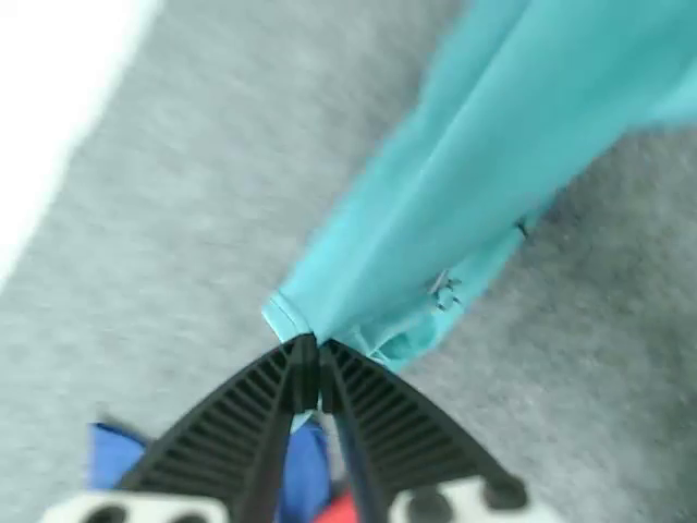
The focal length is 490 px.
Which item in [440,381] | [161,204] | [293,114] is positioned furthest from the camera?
[161,204]

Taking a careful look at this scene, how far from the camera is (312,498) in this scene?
1.049 ft

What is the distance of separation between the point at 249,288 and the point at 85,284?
161mm

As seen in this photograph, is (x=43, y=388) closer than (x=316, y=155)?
No

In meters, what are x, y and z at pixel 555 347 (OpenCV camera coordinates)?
(0.116, 0.047, 0.272)

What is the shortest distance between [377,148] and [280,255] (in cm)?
9.7

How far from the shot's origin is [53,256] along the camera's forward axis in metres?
0.42

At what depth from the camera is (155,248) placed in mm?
379

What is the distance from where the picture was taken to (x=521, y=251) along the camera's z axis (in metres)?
0.28

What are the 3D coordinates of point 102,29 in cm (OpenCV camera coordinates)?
(-19.0, -18.1, 38.4)

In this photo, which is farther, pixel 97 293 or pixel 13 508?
pixel 13 508

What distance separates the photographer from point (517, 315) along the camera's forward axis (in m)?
0.28

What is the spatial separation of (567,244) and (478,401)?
10.3cm

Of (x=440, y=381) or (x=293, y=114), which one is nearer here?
(x=440, y=381)

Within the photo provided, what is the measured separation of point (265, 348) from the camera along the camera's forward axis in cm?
34.1

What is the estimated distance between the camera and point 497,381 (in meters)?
0.28

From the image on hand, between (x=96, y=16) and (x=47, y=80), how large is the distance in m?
0.07

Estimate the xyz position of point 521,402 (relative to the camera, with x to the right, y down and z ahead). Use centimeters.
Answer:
(9.9, 8.0, 27.9)

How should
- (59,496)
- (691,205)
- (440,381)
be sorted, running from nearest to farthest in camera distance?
(691,205) < (440,381) < (59,496)

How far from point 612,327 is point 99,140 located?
0.39 meters

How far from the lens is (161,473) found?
3.29 inches

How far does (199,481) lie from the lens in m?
0.08

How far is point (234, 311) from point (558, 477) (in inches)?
8.97
